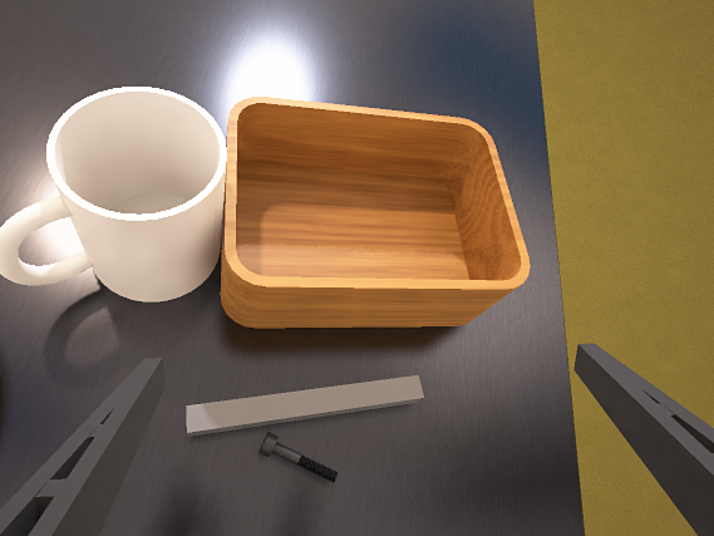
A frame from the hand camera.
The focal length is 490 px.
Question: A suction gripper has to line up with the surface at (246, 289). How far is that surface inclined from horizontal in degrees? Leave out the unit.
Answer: 90

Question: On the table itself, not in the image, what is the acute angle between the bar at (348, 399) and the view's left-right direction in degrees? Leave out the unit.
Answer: 11

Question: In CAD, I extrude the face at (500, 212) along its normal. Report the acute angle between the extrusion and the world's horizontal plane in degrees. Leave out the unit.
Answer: 1

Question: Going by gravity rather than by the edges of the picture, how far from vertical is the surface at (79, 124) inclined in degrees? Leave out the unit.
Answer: 0

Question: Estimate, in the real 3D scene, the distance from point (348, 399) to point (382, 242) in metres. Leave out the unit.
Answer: 0.112

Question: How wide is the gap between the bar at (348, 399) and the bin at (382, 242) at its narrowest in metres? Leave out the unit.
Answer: 0.034

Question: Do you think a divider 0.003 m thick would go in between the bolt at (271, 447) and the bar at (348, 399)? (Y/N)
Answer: Y

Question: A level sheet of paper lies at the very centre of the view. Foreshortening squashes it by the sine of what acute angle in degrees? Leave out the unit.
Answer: 60

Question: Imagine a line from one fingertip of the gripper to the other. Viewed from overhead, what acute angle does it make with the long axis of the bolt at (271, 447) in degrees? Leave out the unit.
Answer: 25

